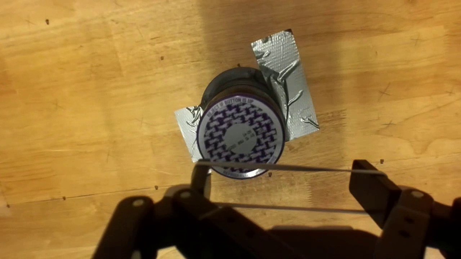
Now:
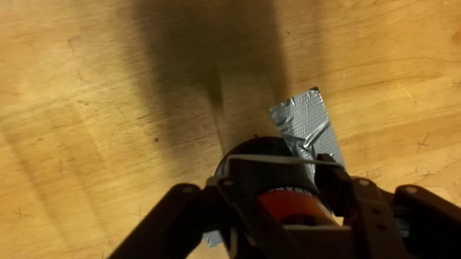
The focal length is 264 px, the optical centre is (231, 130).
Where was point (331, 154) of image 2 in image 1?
[300, 91]
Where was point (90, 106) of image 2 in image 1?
[118, 25]
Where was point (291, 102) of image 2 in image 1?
[269, 39]
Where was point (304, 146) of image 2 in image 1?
[278, 79]
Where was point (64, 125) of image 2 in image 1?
[99, 37]
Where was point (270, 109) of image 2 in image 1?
[251, 43]
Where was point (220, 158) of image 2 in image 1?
[208, 80]
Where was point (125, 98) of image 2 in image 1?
[144, 21]
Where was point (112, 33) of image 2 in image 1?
out of view
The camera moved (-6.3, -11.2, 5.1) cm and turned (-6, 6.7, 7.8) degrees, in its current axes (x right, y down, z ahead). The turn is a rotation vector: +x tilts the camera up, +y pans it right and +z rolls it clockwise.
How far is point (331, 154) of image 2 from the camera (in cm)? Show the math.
In image 1: (300, 91)
Lens distortion: small
Corrected for the turn = (300, 91) rotated by (6, -6.7, -7.8) degrees = (261, 56)
Disparity in y = 56 - 154 = -98 px
Pixels from centre = 56 - 130 = -74 px
Depth = (focal length * move down - pixels from centre * move ahead) / disparity = (264 * (-11.2) - (-74) * 5.1) / (-98) = (-2956.8 - (-377.4)) / (-98) = -2579.4 / (-98) = 26.3 cm
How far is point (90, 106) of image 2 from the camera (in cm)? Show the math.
In image 1: (118, 25)
Lens distortion: small
Corrected for the turn = (118, 25) rotated by (6, -6.7, -7.8) degrees = (56, 4)
Disparity in y = 4 - 106 = -102 px
Pixels from centre = 4 - 130 = -126 px
Depth = (focal length * move down - pixels from centre * move ahead) / disparity = (264 * (-11.2) - (-126) * 5.1) / (-102) = (-2956.8 - (-642.6)) / (-102) = -2314.2 / (-102) = 22.7 cm
